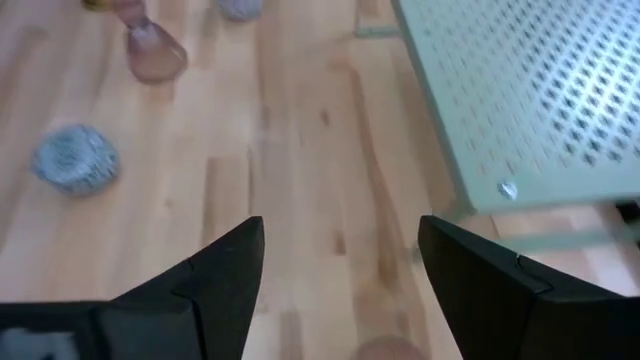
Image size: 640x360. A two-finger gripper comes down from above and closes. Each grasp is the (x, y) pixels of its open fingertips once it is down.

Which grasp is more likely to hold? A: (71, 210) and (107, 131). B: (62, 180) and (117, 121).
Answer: A

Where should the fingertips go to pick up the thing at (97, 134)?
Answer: [[51, 199], [121, 139]]

